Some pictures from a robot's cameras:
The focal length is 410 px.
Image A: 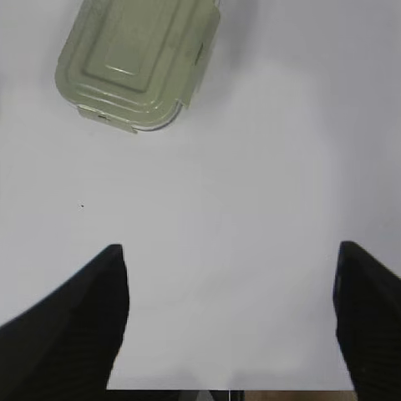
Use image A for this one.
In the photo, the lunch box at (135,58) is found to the left of the gripper.
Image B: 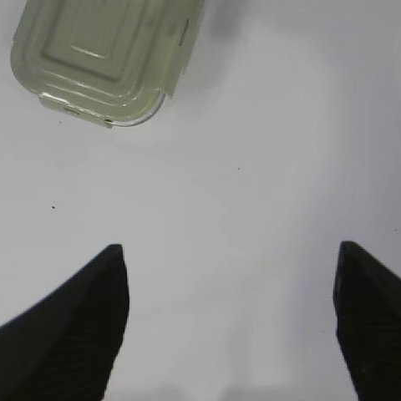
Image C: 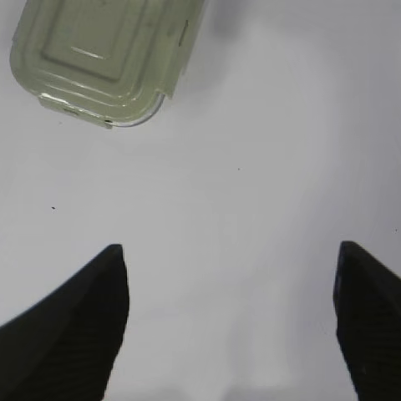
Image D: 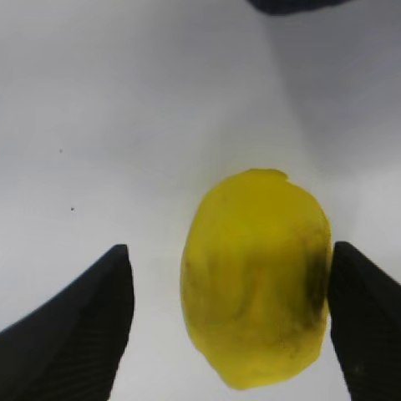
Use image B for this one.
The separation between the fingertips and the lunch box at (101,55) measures 19 cm.
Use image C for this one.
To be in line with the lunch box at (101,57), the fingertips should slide 8 cm left.
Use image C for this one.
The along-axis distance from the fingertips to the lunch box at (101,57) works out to 17 cm.
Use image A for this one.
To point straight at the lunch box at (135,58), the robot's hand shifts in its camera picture up.
